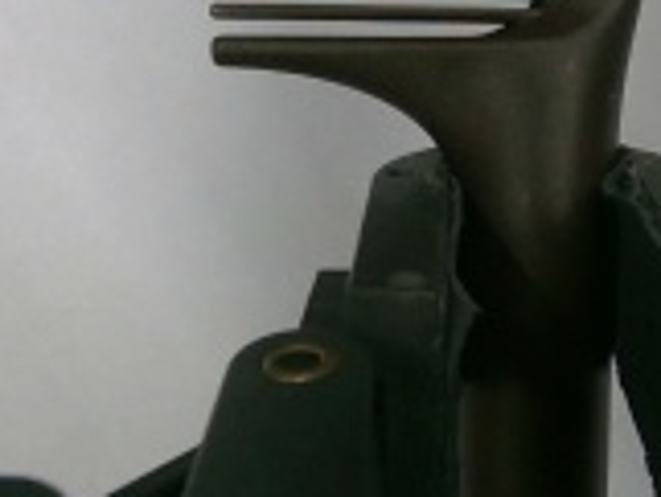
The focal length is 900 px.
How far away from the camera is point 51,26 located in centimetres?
17.3

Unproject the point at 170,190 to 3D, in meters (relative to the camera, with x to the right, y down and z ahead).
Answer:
(-0.029, -0.011, 0.168)

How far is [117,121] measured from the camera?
170 mm

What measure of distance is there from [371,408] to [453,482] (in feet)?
0.068

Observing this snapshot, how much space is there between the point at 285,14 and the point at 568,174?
3.5 cm

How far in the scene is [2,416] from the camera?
169 mm

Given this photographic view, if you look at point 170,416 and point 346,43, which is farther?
point 170,416

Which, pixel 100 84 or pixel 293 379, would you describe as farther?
pixel 100 84

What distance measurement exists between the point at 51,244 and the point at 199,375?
3.6 centimetres

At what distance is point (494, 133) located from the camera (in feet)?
0.303

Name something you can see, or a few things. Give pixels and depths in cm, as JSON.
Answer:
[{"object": "comb", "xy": [539, 112], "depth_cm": 9.1}]

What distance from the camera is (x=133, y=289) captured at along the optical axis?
168 millimetres

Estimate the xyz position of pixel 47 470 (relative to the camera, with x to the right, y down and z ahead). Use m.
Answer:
(-0.048, 0.038, 0.167)

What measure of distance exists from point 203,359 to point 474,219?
8.4 cm

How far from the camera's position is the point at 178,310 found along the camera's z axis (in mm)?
167

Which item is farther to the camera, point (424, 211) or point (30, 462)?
point (30, 462)

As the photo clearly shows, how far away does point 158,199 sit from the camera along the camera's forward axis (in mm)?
169

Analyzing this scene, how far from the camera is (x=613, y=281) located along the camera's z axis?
9.4 cm
